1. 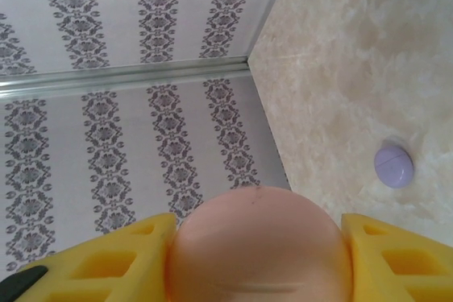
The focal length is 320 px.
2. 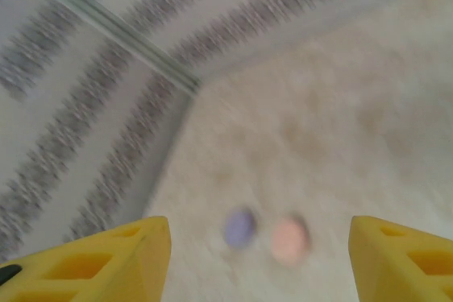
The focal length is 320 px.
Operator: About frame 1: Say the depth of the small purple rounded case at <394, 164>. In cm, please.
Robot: 35.9 centimeters
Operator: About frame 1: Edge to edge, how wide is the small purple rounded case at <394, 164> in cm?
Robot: 4.2 centimeters
